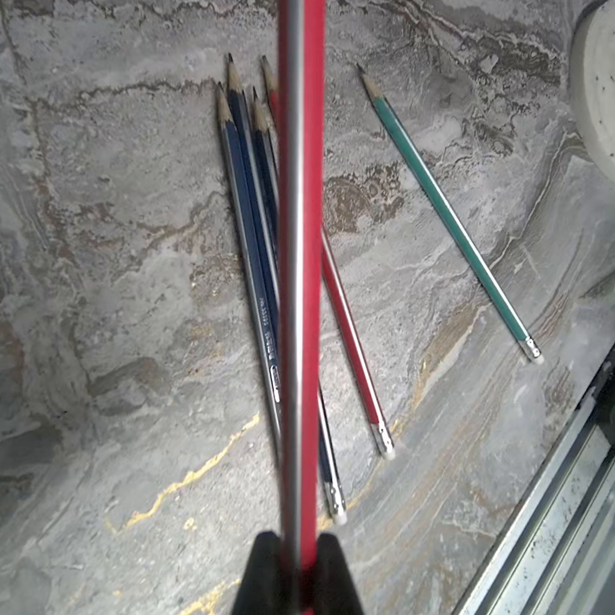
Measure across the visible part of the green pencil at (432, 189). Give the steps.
Real size ≈ 18.1 cm
Opposite edges: (359, 70), (538, 362)
Apparent size = √((538 - 359)² + (362 - 70)²) = 342 px
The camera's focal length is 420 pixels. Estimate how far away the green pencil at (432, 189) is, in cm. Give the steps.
Depth = focal length × real size / apparent size = 420 × 18.1 / 342 = 22.2 cm
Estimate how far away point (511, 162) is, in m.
0.25
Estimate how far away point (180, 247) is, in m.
0.17
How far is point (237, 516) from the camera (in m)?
0.18
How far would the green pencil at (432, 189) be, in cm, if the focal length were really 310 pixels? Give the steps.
Depth = focal length × real size / apparent size = 310 × 18.1 / 342 = 16.4 cm
